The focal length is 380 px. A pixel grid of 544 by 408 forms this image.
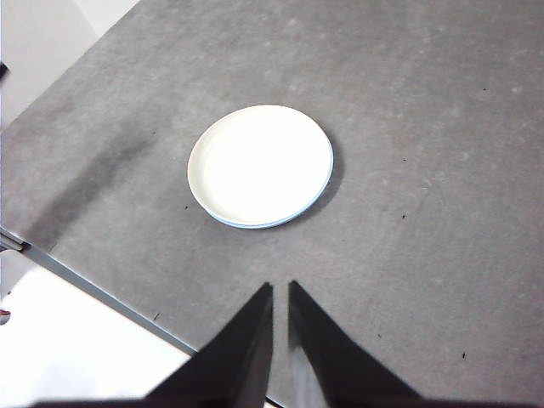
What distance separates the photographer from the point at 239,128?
0.586 meters

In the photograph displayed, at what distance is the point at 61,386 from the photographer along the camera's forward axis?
0.454 meters

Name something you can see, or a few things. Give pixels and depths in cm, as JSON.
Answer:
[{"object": "white plate", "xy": [259, 163], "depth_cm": 54.8}, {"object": "blue plate", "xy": [318, 190], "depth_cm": 49.9}]

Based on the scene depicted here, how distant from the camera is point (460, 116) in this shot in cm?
53.3

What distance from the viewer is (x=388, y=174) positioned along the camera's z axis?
1.669 feet

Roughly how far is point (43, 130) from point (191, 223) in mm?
406

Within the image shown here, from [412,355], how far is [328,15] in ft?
1.982

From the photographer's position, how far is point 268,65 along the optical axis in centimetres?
68.3

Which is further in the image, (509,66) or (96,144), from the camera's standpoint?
(96,144)

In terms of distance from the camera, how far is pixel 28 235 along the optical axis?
1.946ft

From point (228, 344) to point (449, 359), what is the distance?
37.1 cm

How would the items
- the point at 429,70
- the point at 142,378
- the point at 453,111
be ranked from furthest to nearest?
the point at 429,70, the point at 453,111, the point at 142,378

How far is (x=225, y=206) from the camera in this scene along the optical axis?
519 mm

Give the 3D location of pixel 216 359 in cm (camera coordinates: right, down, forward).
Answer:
(-1.3, 3.2, 7.8)

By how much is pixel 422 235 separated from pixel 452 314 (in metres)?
0.095

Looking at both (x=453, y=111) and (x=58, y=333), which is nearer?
(x=58, y=333)

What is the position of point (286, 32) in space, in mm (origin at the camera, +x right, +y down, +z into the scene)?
(15, -320, 722)

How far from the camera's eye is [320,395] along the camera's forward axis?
0.074 m
